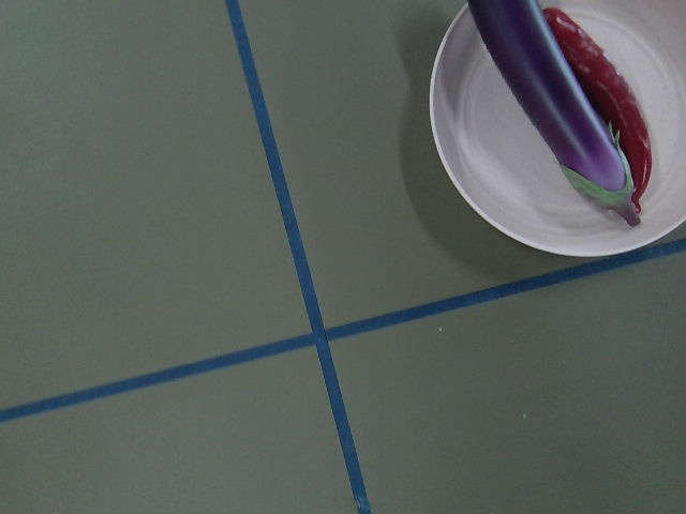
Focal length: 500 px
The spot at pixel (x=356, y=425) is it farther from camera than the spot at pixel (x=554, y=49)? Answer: yep
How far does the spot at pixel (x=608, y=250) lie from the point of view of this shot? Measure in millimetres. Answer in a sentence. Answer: The camera is 356 mm from the spot at pixel (x=608, y=250).
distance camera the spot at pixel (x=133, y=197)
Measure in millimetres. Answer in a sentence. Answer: It's 391 mm away.
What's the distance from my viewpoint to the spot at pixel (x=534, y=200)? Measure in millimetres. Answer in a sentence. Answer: It's about 384 mm away.
